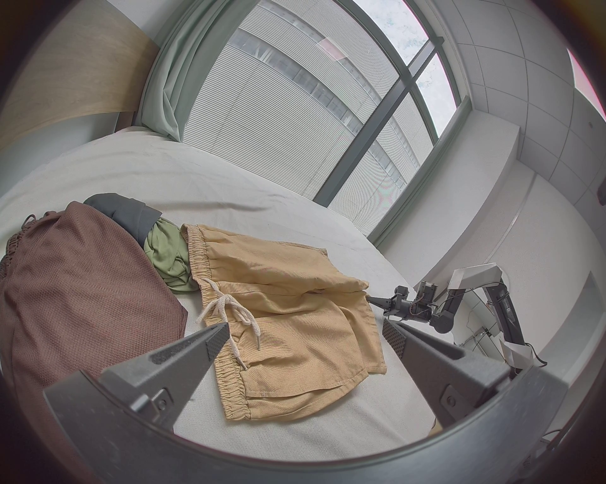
Operator: does pixel <318, 213> exceed 61cm in distance from the camera
Write 1 for yes and 0 for no.
Robot: 1
Operator: What distance is pixel <369, 252> from the camera at? A rough figure will do.
Robot: Around 108cm
Operator: What is the depth value of pixel <362, 325>? A rough figure will do.
Robot: Around 37cm
